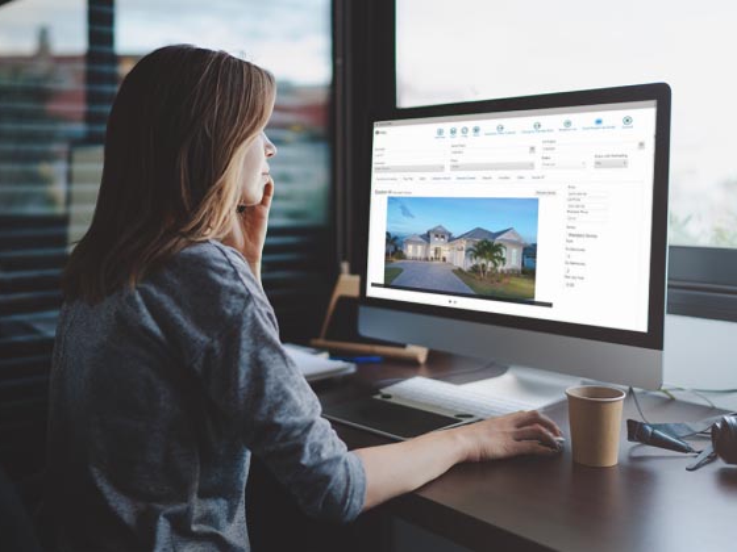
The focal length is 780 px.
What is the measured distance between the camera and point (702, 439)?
1.20 metres

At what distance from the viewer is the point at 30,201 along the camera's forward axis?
5.65 ft

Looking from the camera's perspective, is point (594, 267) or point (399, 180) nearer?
point (594, 267)

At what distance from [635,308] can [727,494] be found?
1.02 ft

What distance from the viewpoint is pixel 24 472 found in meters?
1.77

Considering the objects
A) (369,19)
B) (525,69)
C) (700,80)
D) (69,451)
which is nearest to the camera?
(69,451)

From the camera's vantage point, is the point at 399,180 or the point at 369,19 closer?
the point at 399,180

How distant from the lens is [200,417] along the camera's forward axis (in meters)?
0.95

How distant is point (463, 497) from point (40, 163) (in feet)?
4.08

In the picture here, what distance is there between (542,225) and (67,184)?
1078mm

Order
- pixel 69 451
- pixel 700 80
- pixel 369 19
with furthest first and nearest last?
pixel 369 19 > pixel 700 80 > pixel 69 451

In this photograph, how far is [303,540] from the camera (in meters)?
1.59

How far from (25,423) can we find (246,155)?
1.04m

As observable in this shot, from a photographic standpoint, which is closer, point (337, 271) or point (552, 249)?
point (552, 249)

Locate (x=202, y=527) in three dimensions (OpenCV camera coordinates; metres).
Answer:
(-0.21, 0.31, 0.97)

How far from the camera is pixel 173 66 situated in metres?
1.00

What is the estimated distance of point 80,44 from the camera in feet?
5.72

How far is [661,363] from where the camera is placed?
3.88 feet

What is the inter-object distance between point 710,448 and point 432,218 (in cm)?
61

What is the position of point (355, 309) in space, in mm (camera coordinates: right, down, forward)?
(-29, 77, 1803)

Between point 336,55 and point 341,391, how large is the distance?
3.54 ft

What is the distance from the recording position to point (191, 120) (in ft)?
3.23

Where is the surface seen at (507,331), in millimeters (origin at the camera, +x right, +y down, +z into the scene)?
(244, 98, 1375)
